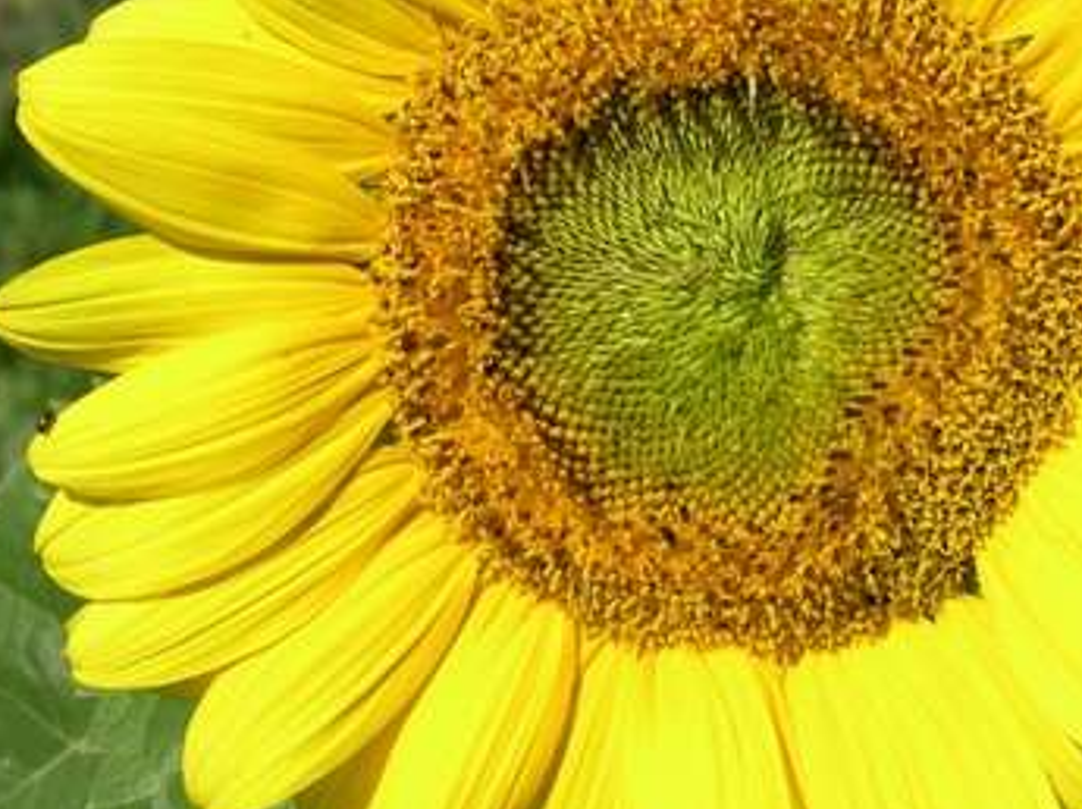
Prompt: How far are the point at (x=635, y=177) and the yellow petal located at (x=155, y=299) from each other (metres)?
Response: 0.074 m.

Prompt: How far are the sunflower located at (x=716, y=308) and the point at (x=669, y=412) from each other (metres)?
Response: 0.019 m.

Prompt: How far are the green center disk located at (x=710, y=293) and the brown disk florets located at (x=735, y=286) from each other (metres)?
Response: 0.004 m.

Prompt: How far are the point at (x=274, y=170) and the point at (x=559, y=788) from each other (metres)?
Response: 0.095 m.

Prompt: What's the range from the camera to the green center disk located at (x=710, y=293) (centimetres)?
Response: 55.7 cm.

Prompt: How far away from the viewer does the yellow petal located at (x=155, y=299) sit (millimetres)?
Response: 535 mm.

